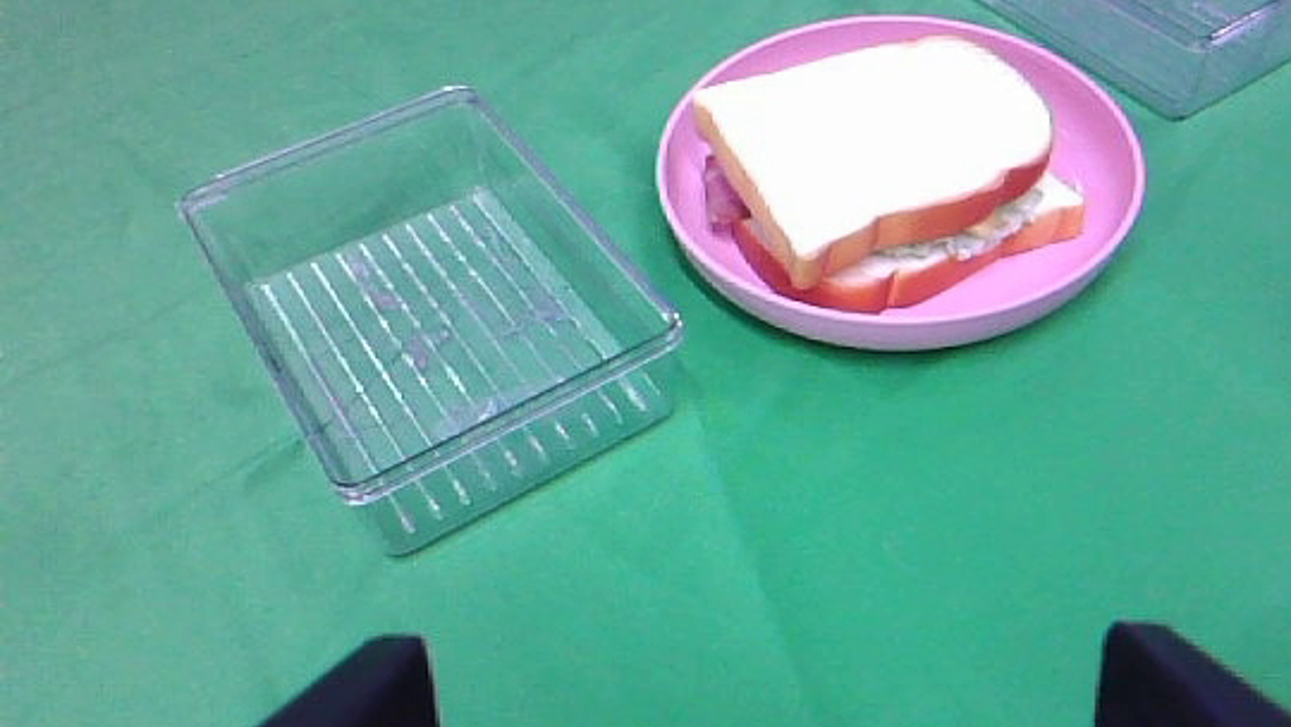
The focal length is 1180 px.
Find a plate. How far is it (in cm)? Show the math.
Position in the image: (1096, 154)
Opposite edges: (658, 184), (1143, 184)
Size in the image = 1143 − 658 = 485 px
Actual size ≈ 20.6 cm
Depth = focal length × actual size / size in the image = 1180 × 20.6 / 485 = 50.1 cm
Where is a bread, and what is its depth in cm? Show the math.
Position in the image: (873, 149)
Opposite edges: (739, 195), (1027, 84)
Size in the image = √((1027 − 739)² + (195 − 84)²) = 309 px
Actual size ≈ 13.8 cm
Depth = focal length × actual size / size in the image = 1180 × 13.8 / 309 = 52.7 cm
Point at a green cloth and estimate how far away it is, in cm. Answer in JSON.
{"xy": [768, 663], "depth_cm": 39.2}
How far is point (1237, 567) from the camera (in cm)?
41.1
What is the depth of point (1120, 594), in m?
0.405
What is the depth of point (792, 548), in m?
0.421
